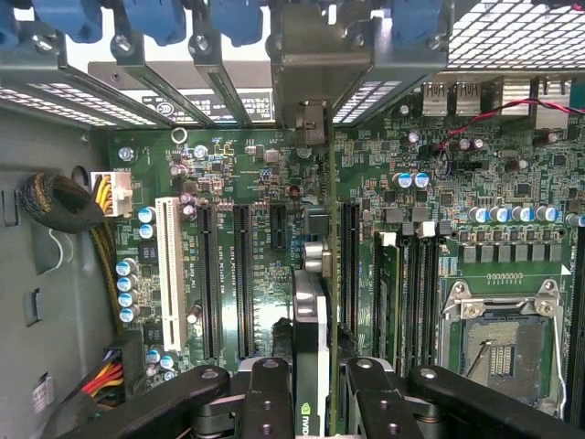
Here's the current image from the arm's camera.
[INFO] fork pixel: Can't see any fork.
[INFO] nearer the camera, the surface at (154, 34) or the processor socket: surface at (154, 34)
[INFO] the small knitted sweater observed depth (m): No small knitted sweater in this image.
